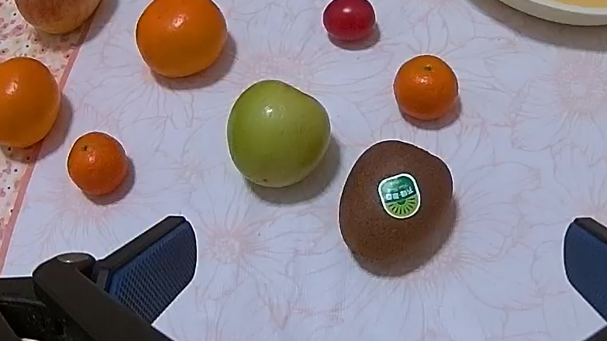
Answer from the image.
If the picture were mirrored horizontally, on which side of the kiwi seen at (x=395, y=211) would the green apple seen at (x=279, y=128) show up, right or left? Right.
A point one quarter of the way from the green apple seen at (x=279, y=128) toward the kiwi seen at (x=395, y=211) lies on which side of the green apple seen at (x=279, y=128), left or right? Right.
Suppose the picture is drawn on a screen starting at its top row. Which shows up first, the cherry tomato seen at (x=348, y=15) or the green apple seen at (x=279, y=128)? The cherry tomato.
